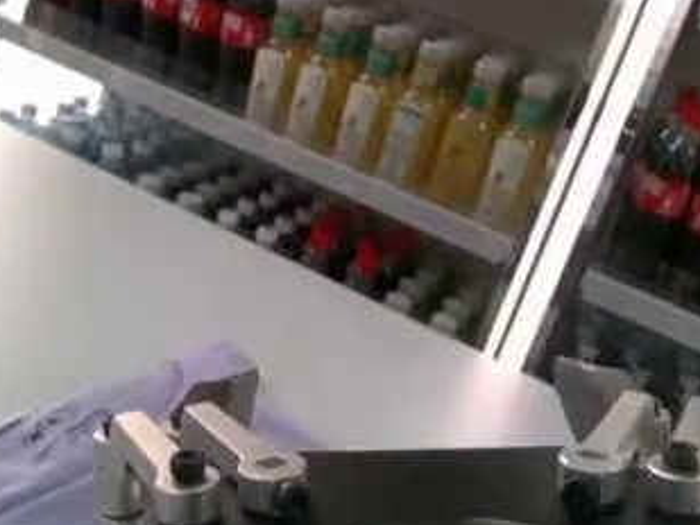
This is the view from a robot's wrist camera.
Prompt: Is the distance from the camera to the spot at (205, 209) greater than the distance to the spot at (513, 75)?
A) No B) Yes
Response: B

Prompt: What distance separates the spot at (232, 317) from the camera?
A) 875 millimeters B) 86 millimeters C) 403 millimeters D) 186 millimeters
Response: C

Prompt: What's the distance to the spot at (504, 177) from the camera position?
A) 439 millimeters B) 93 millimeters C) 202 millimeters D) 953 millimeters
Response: D

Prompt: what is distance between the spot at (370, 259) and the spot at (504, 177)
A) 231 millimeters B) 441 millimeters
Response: A

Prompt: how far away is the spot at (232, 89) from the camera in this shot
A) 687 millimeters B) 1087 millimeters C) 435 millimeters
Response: B

